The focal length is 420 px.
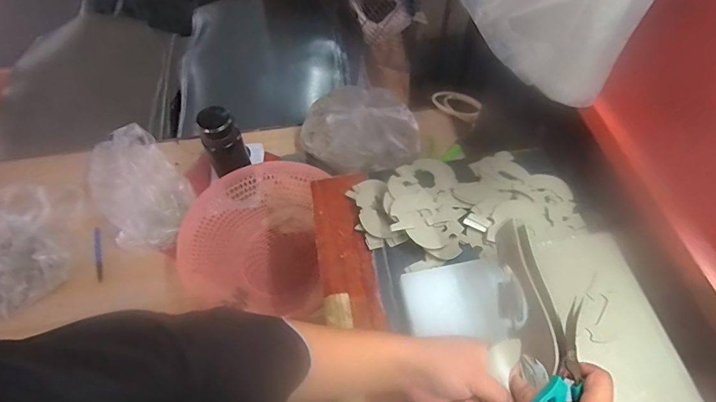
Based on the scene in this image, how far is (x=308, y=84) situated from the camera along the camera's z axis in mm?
1550

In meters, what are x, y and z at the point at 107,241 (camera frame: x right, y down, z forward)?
(-0.507, 0.083, 0.883)

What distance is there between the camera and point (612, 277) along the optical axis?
19.81 inches

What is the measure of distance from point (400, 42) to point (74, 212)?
1342 millimetres

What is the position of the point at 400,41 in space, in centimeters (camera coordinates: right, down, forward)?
(18.3, -67.0, 176.4)

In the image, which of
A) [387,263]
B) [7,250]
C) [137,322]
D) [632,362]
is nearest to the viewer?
[137,322]

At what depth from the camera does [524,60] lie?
1.372 feet

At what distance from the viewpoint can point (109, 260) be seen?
86.7 cm

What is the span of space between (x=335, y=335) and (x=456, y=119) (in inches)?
32.19

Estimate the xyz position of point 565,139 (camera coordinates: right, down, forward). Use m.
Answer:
(0.354, -0.105, 0.701)

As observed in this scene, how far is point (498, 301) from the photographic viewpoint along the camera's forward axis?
0.497 metres

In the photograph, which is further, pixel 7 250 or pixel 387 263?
pixel 7 250

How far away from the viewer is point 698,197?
46.4 cm

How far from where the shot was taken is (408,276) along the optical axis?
0.533m

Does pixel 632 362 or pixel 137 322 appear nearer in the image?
pixel 137 322

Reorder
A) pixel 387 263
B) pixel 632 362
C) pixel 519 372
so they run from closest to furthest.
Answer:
pixel 519 372 → pixel 632 362 → pixel 387 263

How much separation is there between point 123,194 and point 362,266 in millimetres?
571

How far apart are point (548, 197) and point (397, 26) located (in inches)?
50.85

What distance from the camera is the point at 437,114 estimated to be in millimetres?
1091

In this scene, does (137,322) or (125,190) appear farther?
(125,190)

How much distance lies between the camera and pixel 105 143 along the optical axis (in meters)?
0.955

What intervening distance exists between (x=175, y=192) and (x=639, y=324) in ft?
2.783

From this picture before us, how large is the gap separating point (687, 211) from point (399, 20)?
1441 mm
